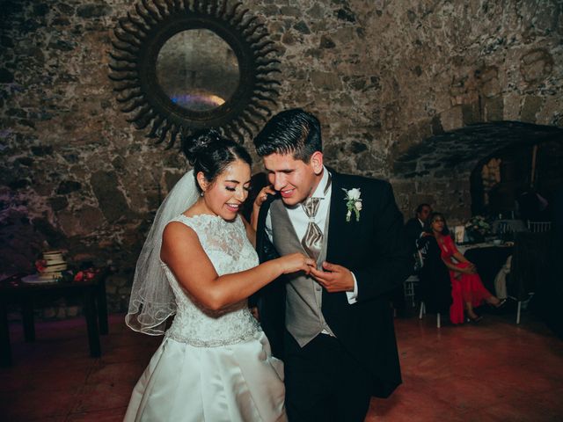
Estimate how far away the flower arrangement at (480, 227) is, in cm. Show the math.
Opposite edges: (478, 215), (478, 242)
Physical span ≈ 32.6 cm
Span in the image = 242 − 215 = 27 px
Focal length ≈ 400 px
Distance = focal length × physical span / span in the image = 400 × 32.6 / 27 = 483.0 cm
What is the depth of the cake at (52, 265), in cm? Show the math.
Opposite edges: (52, 250), (52, 280)
Physical span ≈ 29.5 cm
Span in the image = 280 − 250 = 30 px
Distance = focal length × physical span / span in the image = 400 × 29.5 / 30 = 393.3 cm
